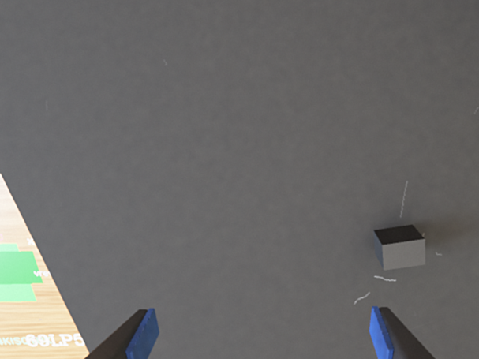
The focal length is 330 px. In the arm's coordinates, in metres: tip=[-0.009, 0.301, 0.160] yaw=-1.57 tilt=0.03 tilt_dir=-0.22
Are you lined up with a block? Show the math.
Block: pixel (399, 247)
Where the gripper would land: (271, 217)
Error right in the image ≈ 0.085 m
Error up in the image ≈ -0.013 m
Image right, in the arm's axes = (cos(yaw), sin(yaw)) = (cos(-1.57), sin(-1.57)) = (0.001, -1.000)
Image up, in the arm's axes = (-sin(yaw), cos(yaw)) = (1.000, 0.001)
Move = error right × image right + error up × image up = 0.085 × (0.001, -1.000) + (-0.013) × (1.000, 0.001) = (-0.013, -0.085) m
New position = tip + move = (-0.009, 0.301) + (-0.013, -0.085) = (-0.022, 0.216) m
Distance to move = √((-0.013)² + (-0.085)²) = 0.086 m
Lined up (within 0.02 m)? 0.086 ≥ 0.02, so no
